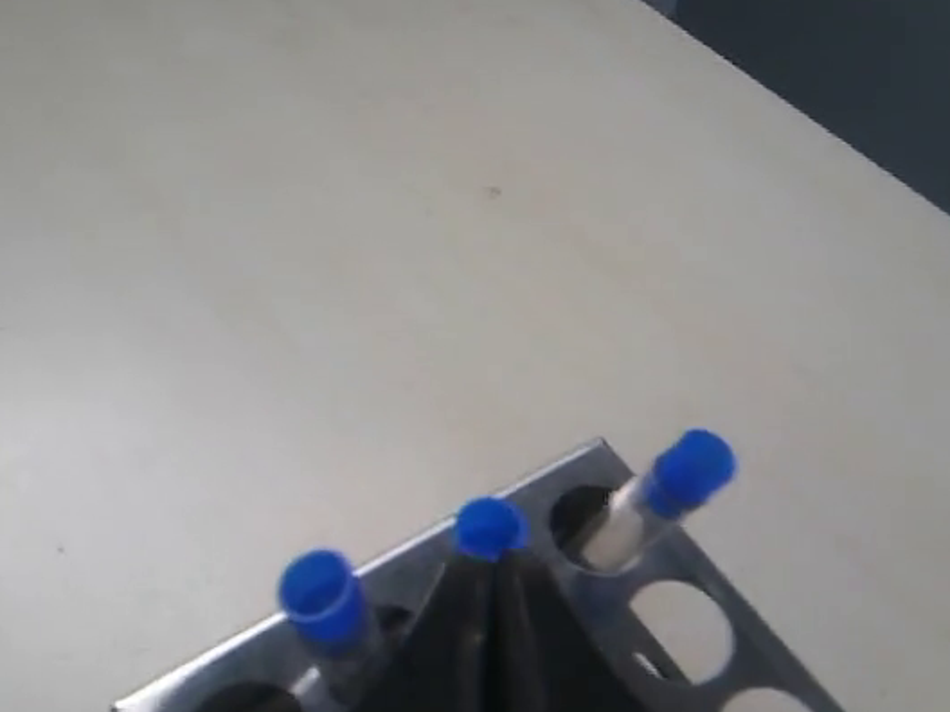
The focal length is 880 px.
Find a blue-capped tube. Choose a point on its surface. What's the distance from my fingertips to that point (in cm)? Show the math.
Where the fingertips would meet: at (495, 617), depth: about 12.0 cm
Blue-capped tube: at (691, 471), depth: about 16.2 cm
Forward = object depth - fingertip depth = 16.2 - 12.0 = 4.2 cm
Right of the fingertips: about 3.5 cm
Down from the fingertips: about -1.5 cm
Total distance = sqrt(forward^2 + right^2 + down^2) = sqrt(4.2^2 + 3.5^2 + (-1.5)^2) = 5.7 cm
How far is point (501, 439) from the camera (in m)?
0.308
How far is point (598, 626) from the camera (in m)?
0.173
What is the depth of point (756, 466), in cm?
31.7
